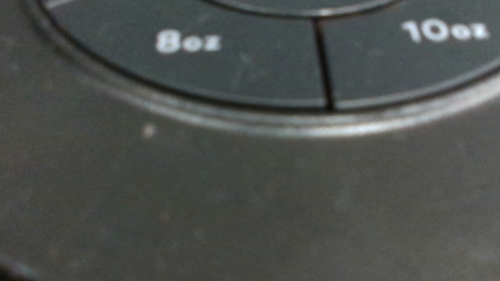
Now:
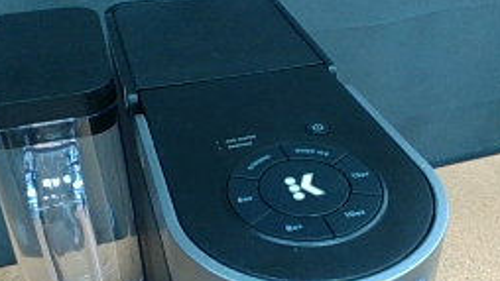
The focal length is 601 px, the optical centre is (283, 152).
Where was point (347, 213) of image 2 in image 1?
[417, 26]
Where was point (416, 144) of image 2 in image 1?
out of view
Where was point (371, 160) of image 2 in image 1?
out of view
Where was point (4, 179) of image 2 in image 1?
out of view
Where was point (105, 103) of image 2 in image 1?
out of view
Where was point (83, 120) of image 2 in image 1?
out of view
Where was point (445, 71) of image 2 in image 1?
out of view
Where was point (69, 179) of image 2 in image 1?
out of view
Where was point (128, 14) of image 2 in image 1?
out of view
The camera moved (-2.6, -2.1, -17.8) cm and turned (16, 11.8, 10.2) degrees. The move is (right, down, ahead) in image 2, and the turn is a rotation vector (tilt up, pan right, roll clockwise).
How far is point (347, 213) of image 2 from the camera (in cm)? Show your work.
In image 1: (417, 26)
Lens distortion: small
With the camera's turn undone = (417, 26) rotated by (-16, -11.8, -10.2) degrees = (281, 186)
Shift in x = 281 − 347 = -66 px
Pixels from centre = 281 − 283 = -2 px
Depth = (focal length × move right − pixels from centre × move ahead) ÷ shift = (601 × (-2.6) − (-2) × (-17.8)) ÷ (-66) = (-1562.6 − 35.6) ÷ (-66) = -1598.2 ÷ (-66) = 24.2 cm
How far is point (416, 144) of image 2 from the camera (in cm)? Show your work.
In image 1: out of view, so can't triangulate
Depth by eye ≈ 79.1 cm
